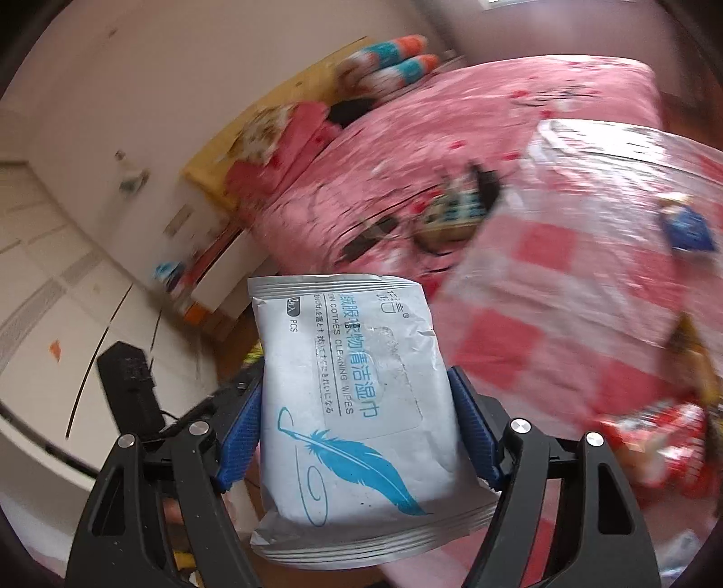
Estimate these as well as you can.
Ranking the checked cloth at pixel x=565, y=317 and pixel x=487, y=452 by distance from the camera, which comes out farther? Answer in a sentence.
The checked cloth at pixel x=565, y=317, it's more distant.
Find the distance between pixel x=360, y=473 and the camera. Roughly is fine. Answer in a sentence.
That's 0.08 m.
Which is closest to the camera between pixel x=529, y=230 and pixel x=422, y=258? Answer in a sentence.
Pixel x=529, y=230 is nearer.
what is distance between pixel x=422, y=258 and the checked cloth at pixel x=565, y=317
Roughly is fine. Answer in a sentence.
My estimate is 0.29 m.
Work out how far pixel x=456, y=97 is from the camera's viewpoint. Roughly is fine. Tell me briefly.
Maybe 0.89 m.
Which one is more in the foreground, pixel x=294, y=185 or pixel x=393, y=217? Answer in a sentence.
Pixel x=393, y=217 is closest.
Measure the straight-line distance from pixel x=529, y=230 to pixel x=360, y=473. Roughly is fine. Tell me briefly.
About 0.26 m apart.
